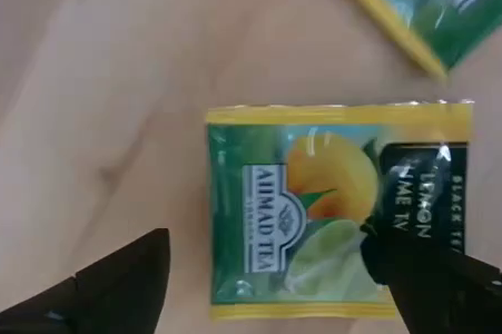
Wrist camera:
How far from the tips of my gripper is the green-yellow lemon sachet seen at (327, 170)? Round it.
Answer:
I estimate 0.03 meters.
